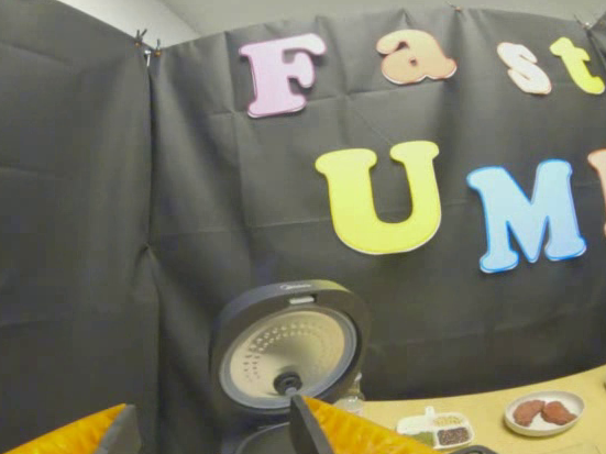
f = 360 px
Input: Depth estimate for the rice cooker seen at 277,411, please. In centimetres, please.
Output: 49.2 centimetres
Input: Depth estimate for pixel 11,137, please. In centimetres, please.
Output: 61.0 centimetres
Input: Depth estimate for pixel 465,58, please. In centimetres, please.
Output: 101.0 centimetres
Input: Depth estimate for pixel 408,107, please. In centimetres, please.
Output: 101.3 centimetres
